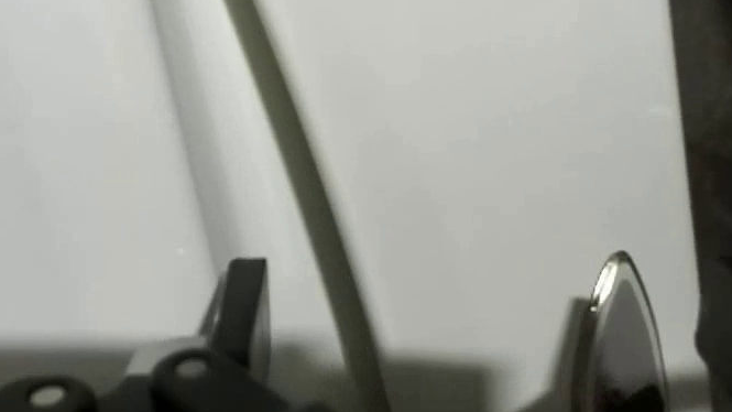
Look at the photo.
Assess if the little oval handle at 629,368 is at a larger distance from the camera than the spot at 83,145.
Yes
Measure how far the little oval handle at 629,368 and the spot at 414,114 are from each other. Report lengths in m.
0.098
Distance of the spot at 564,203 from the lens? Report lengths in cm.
20.8
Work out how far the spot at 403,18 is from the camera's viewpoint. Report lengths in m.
0.178
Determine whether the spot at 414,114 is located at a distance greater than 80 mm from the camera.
Yes
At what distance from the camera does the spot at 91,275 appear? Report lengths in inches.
6.1
